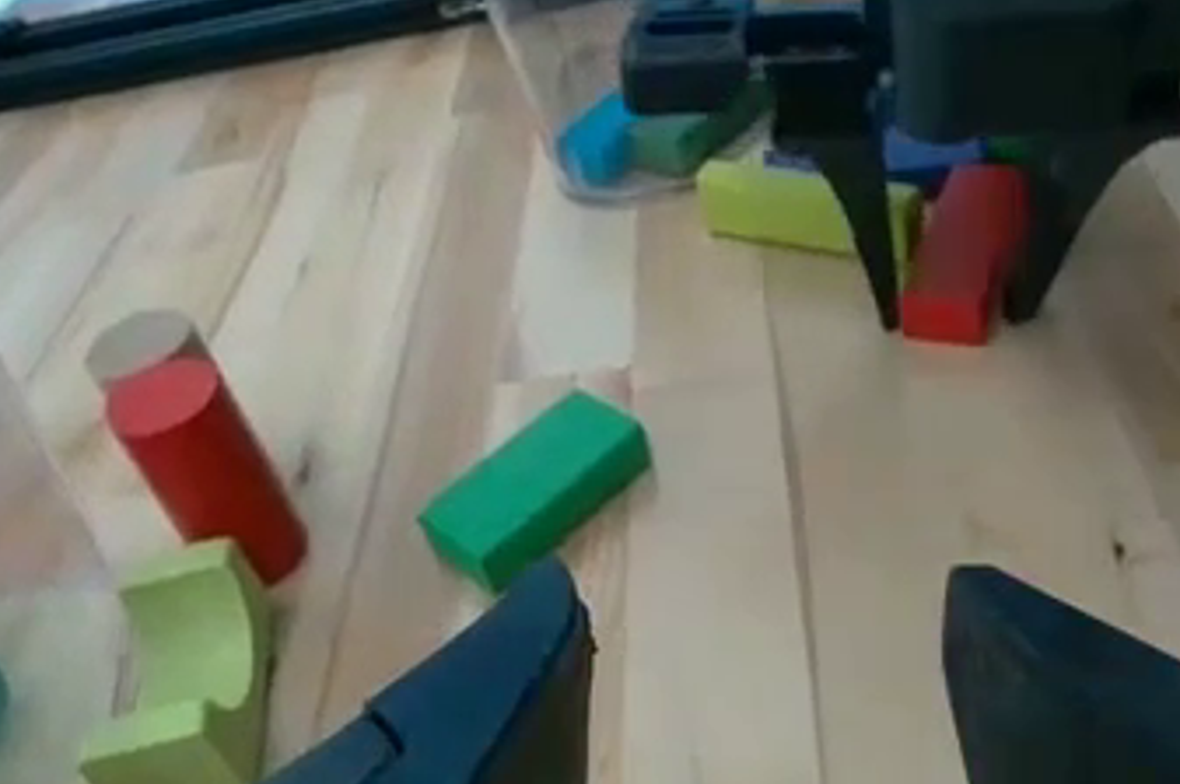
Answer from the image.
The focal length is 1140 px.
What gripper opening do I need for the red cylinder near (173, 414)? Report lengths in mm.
29 millimetres

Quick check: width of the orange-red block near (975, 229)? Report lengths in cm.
Looks like 2.7 centimetres.

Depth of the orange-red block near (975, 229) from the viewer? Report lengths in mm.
347 millimetres, roughly.

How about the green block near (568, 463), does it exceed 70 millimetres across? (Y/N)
N

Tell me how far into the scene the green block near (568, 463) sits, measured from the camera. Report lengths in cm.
I'd estimate 30.8 centimetres.

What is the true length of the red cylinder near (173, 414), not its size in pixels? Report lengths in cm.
It measures roughly 6.6 centimetres.

